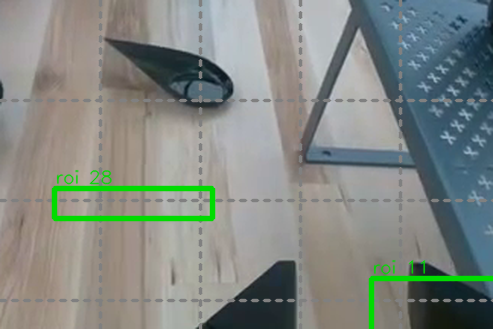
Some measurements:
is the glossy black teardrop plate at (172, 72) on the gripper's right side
nope
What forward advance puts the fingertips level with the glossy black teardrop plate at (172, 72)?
around 28.9 centimeters
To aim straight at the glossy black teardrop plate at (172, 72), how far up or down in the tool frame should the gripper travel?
up 1.3 centimeters
